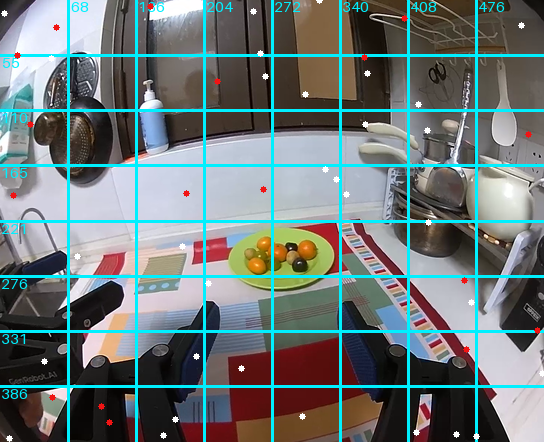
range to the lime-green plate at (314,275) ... 39.9 cm
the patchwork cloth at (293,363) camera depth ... 25.9 cm
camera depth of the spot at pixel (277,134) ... 51.1 cm
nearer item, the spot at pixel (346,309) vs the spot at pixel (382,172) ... the spot at pixel (346,309)
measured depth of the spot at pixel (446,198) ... 37.8 cm
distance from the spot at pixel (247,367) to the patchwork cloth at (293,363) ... 6.3 cm
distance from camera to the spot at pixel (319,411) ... 19.1 cm
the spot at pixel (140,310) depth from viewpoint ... 35.8 cm
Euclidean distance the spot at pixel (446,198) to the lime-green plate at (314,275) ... 32.4 cm
